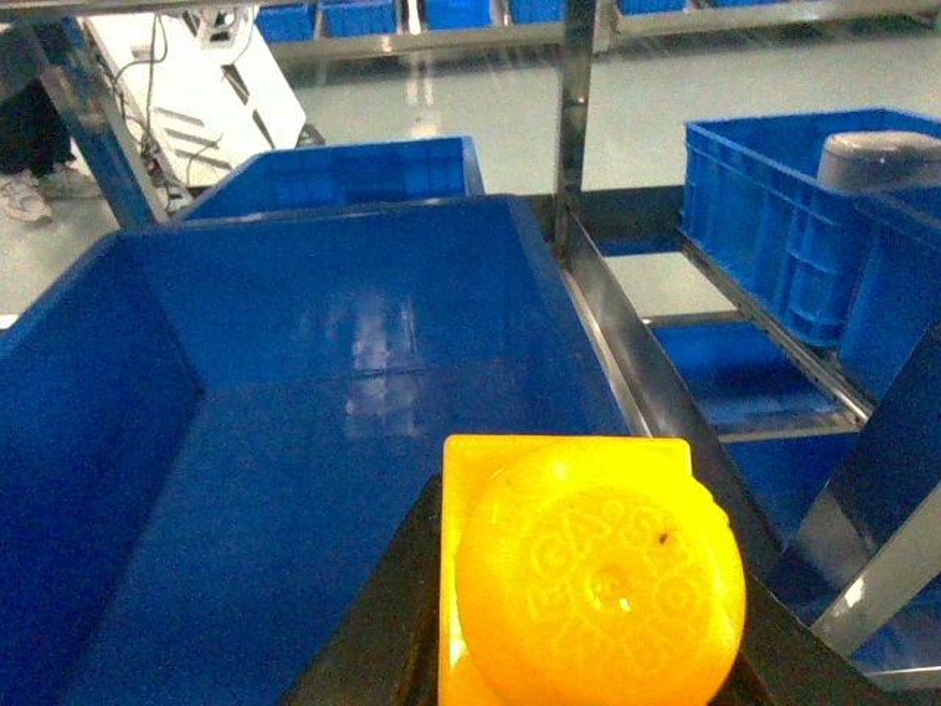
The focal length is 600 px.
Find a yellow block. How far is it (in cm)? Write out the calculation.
Location: (593, 580)
Edge pixels: (441, 570), (741, 570)
Span in pixels = 741 - 441 = 300 px
Real span ~ 3.3 cm
Depth = focal length * real span / span in pixels = 600 * 3.3 / 300 = 6.6 cm
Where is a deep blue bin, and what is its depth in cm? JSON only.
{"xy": [788, 236], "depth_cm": 61.9}
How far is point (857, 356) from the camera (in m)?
0.557
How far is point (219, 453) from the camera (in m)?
0.515
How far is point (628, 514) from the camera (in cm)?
6.4
